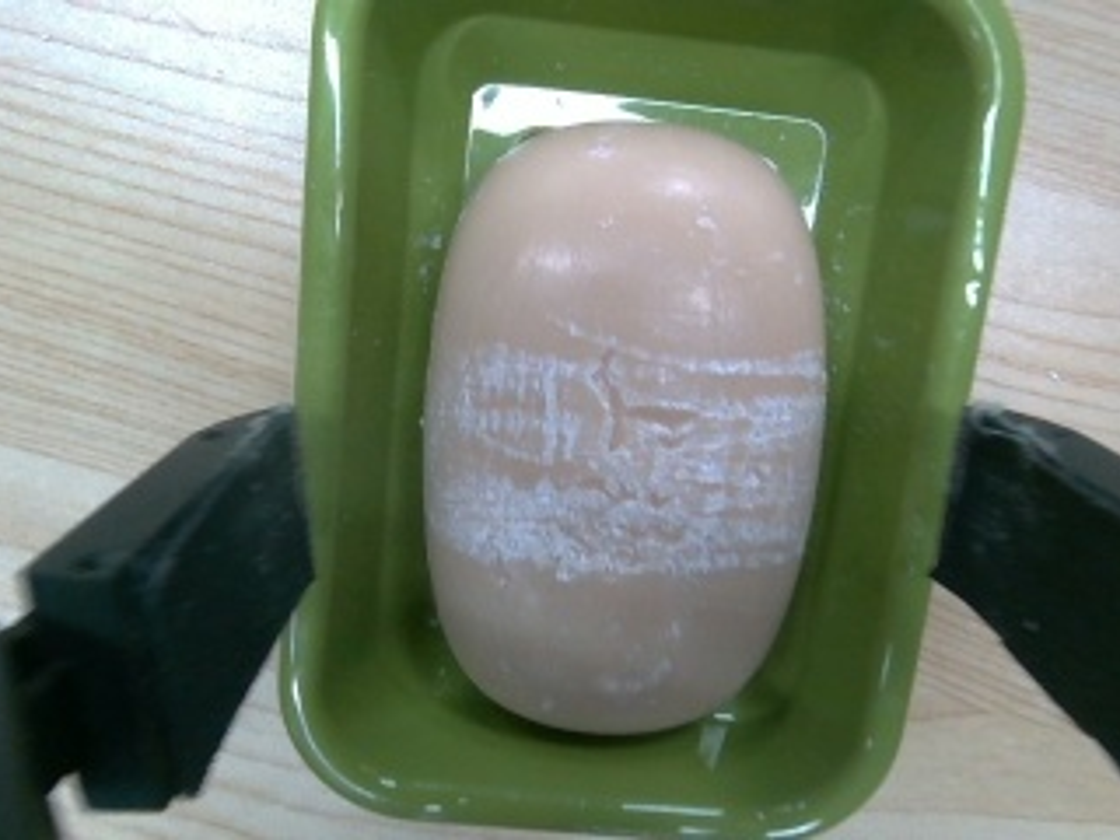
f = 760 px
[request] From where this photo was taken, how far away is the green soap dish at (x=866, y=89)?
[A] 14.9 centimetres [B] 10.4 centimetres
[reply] B
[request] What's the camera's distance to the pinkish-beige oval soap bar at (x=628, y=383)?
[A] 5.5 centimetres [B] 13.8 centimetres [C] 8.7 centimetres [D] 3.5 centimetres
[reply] C
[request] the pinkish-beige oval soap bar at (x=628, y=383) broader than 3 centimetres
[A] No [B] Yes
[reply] B
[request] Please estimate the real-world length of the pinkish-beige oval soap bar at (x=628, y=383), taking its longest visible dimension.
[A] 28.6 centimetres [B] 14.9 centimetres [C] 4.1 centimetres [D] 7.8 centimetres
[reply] D
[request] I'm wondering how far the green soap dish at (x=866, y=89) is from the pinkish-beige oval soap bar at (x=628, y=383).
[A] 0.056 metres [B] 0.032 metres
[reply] A
